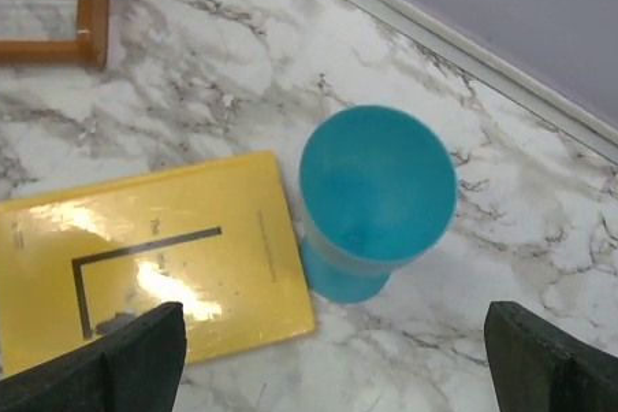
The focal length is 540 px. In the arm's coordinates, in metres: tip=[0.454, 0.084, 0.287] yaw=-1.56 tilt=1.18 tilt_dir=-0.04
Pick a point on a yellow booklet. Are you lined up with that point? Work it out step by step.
Yellow booklet: pixel (198, 236)
Spot straight below the gripper: (302, 372)
Gap right in the picture ~ -0.080 m
Gap up in the picture ~ 0.100 m
Picture right, in the arm's axes = (cos(yaw), sin(yaw)) = (cos(-1.56), sin(-1.56)) = (0.011, -1.000)
Picture up, in the arm's axes = (-sin(yaw), cos(yaw)) = (1.000, 0.011)
Move = gap right * picture right + gap up * picture up = -0.080 * (0.011, -1.000) + 0.100 * (1.000, 0.011) = (0.099, 0.081) m
Target = tip + move = (0.454, 0.084) + (0.099, 0.081) = (0.553, 0.165) m
Length of the move = sqrt(0.099**2 + 0.081**2) = 0.128 m
Lined up (within 0.02 m)? 0.128 >= 0.02, so no
